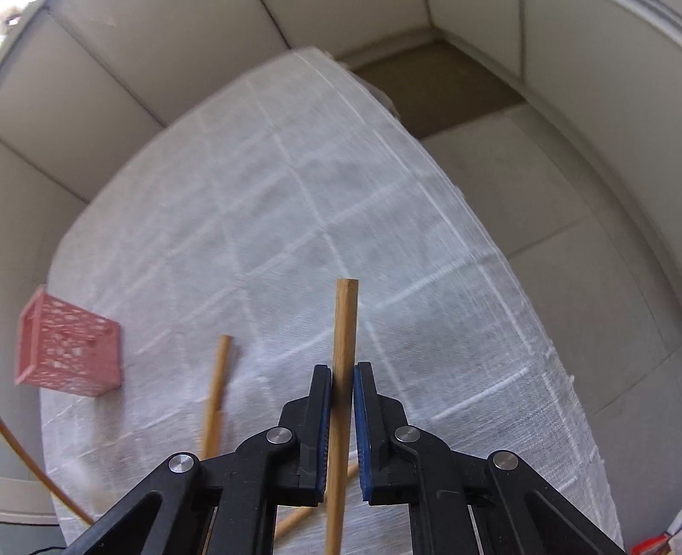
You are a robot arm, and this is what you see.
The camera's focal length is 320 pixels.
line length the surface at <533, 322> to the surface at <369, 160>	15.3 cm
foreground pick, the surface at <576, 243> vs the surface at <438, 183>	the surface at <438, 183>
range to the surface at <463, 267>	16.7 cm
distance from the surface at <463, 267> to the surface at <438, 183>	6.6 cm
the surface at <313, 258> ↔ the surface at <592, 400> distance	45.7 cm
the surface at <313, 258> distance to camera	20.4 cm
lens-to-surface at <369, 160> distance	21.5 cm
